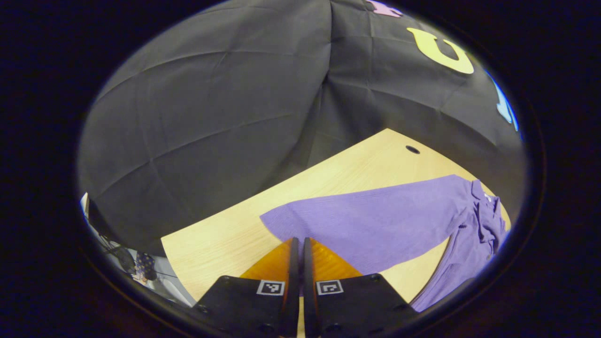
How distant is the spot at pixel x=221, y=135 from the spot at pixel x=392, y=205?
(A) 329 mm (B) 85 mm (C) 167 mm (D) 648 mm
D

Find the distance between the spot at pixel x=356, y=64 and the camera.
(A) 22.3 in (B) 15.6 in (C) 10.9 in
A

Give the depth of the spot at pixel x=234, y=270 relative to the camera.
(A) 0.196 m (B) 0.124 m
B

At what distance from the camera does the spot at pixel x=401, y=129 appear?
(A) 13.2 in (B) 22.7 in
B

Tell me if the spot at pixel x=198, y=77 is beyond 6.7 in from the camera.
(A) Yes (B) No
A

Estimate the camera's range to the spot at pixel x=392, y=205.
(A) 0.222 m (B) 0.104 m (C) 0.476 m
A

